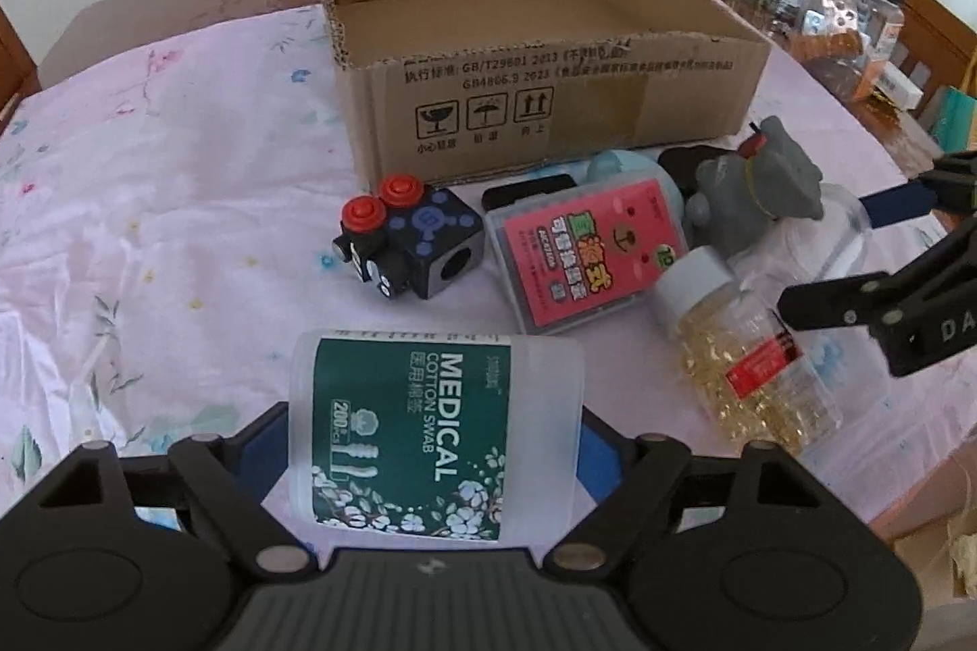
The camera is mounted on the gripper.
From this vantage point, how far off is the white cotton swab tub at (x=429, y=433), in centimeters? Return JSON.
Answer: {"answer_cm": 12.6}
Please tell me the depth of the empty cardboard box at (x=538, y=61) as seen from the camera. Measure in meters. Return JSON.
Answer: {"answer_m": 0.205}
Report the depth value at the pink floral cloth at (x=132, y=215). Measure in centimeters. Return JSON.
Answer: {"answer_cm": 24.6}
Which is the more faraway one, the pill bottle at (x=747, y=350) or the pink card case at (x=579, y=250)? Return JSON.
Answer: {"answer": "pink card case"}
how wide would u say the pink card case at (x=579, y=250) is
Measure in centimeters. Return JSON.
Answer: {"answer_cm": 5.2}
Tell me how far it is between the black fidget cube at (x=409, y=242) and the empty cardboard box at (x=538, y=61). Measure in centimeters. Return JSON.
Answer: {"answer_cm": 10.1}
